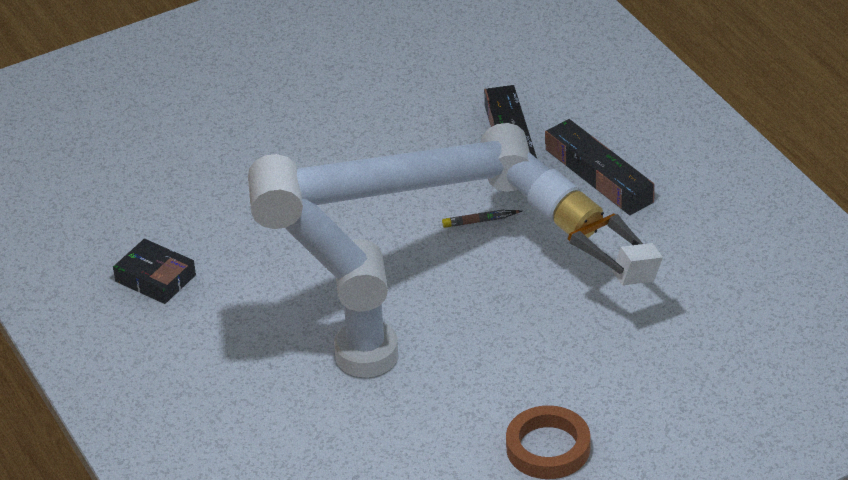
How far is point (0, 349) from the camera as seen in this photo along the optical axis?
4532 millimetres

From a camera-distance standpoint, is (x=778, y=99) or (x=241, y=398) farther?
(x=778, y=99)

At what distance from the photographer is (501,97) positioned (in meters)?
3.604

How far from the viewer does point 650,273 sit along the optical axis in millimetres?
3187

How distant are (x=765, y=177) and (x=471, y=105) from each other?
1.546 feet

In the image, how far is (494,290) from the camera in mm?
3333

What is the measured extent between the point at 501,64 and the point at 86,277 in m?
0.764

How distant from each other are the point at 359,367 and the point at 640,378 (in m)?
0.378

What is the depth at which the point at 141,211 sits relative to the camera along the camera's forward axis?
137.52 inches

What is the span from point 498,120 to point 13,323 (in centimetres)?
78.5

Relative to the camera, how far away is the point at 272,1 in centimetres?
387.6

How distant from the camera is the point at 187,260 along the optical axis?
336.1cm

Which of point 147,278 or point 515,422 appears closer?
point 515,422

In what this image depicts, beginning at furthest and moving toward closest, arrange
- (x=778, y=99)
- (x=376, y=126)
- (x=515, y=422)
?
(x=778, y=99)
(x=376, y=126)
(x=515, y=422)

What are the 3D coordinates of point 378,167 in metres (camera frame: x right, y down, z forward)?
(-0.060, -0.095, 3.121)

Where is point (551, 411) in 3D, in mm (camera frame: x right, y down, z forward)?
(167, 225, 3118)

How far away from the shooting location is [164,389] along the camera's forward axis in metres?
3.212
